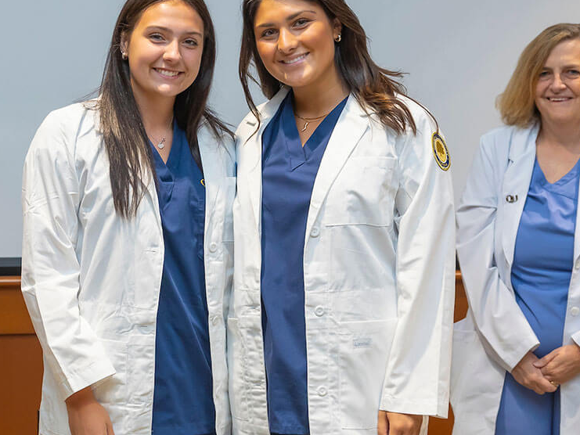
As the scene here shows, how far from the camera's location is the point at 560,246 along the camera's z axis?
2028mm

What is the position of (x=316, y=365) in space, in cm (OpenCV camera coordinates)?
(5, 30, 155)

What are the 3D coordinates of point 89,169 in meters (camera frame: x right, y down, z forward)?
(-0.40, -0.10, 1.53)

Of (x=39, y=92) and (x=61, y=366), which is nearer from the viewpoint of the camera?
(x=61, y=366)

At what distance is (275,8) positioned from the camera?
5.35ft

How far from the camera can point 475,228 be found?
212cm

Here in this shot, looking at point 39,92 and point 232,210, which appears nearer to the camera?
point 232,210

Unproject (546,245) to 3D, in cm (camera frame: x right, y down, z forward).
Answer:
(65, 7, 203)

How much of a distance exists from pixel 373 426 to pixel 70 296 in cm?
65

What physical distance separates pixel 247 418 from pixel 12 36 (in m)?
1.84

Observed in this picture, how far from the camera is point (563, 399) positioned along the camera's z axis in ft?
6.61

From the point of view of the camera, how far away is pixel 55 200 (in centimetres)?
151

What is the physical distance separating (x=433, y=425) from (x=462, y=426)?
68 cm

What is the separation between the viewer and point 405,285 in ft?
5.12

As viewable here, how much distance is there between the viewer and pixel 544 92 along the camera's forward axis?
2138 millimetres

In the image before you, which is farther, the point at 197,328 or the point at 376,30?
the point at 376,30

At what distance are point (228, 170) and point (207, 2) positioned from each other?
1490 mm

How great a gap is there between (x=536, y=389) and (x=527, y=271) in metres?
0.30

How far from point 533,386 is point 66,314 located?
3.91 ft

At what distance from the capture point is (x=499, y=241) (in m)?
2.07

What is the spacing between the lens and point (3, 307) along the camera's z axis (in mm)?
2514
